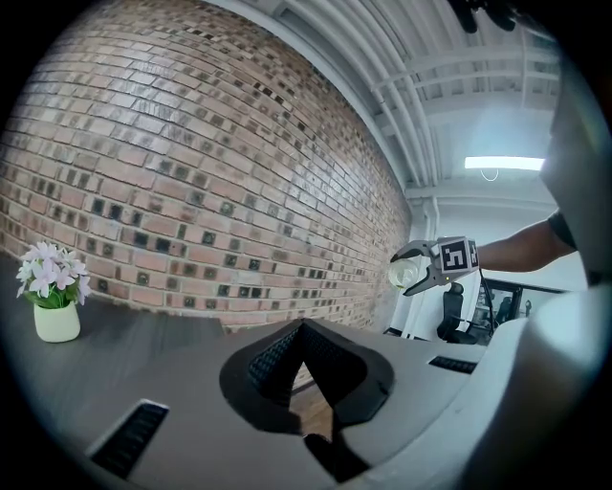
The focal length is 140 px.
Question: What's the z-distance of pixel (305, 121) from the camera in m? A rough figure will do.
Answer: 0.64 m

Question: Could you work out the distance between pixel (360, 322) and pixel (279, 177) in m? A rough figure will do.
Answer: 1.47 m

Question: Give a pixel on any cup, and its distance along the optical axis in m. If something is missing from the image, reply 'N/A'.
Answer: (399, 271), 0.33 m

